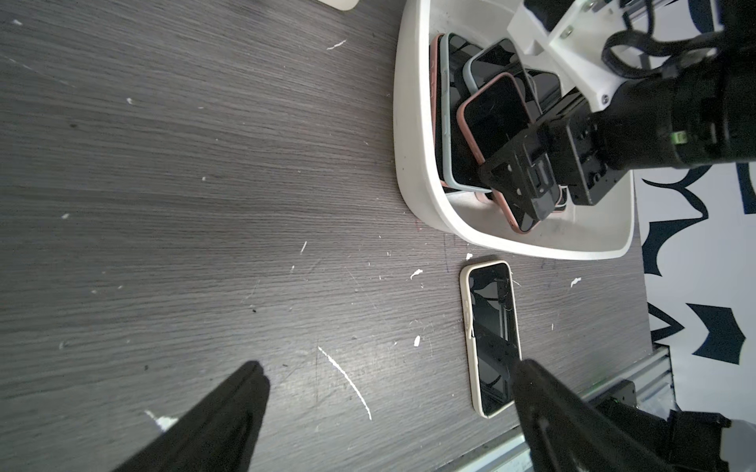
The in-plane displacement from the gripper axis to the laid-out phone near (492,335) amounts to 12.0 centimetres right and 14.5 centimetres down.
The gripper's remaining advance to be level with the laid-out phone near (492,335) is 15.0 centimetres.
